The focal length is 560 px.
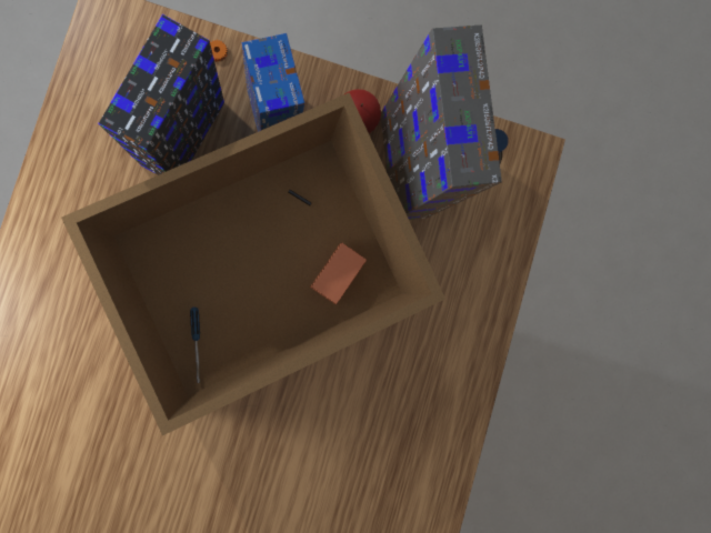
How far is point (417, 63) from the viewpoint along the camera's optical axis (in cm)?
69.0

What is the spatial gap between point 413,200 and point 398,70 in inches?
47.69

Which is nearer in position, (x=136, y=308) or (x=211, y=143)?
(x=136, y=308)

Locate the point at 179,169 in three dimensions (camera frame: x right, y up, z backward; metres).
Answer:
(-0.224, 0.124, -0.696)

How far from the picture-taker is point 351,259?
2.820 feet

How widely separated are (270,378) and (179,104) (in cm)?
35.9

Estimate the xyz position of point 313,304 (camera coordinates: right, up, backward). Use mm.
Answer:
(-67, -61, -880)

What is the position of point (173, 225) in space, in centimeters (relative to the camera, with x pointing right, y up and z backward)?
(-28.4, 6.3, -85.3)

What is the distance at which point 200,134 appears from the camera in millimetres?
836

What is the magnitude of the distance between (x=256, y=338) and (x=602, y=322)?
1.436 metres

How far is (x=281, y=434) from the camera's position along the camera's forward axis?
866mm

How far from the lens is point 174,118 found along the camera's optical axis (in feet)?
2.239

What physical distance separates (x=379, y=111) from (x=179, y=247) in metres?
0.374

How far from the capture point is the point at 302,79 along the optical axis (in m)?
0.898

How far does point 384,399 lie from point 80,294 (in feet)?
1.646

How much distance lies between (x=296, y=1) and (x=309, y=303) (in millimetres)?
1314

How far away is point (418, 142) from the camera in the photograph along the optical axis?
0.722m

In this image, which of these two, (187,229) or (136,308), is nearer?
(136,308)

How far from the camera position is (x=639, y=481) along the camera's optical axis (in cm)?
190.5

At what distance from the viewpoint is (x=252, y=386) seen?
69.7cm
